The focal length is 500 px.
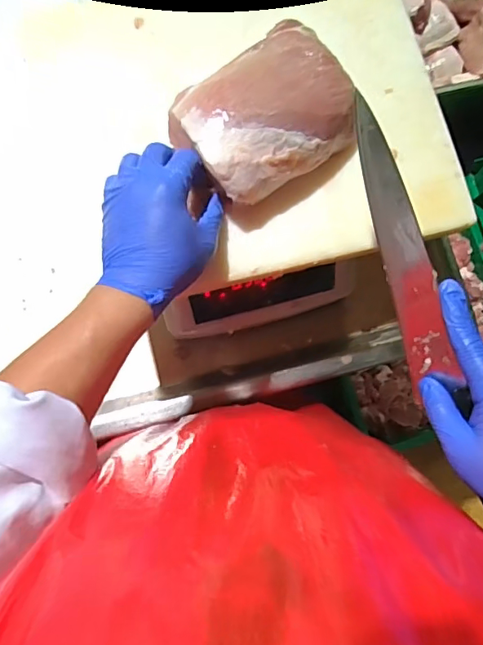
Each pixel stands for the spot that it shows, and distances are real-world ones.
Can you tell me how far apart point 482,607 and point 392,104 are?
411mm

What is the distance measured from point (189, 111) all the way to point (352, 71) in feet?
0.549

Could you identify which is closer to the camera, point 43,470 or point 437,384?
point 43,470

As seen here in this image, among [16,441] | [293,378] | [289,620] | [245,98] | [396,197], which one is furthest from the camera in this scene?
[293,378]

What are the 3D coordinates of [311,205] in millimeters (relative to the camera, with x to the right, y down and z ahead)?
(63, -106, 456)

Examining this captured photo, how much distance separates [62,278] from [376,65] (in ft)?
1.385

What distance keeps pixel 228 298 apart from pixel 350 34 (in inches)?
11.16

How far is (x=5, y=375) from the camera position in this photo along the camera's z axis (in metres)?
0.349

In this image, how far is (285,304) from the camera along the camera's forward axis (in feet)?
1.898

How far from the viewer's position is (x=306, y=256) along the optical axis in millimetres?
449

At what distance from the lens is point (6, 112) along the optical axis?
2.150 ft

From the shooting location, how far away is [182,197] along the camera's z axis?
384mm

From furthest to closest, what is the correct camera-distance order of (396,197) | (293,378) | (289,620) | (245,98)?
(293,378), (245,98), (396,197), (289,620)

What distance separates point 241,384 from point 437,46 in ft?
3.738

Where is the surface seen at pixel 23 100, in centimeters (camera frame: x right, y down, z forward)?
(-28.5, -29.1, 65.7)

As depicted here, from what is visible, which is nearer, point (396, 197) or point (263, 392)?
point (396, 197)

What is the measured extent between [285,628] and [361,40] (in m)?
0.485

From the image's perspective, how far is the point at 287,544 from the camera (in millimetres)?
237

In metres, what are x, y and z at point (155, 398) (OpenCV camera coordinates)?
(-0.101, 0.089, 0.590)

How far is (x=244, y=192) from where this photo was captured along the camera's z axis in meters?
0.416

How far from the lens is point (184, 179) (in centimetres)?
38.3

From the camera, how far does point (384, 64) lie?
473mm

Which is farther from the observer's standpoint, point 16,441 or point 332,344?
point 332,344
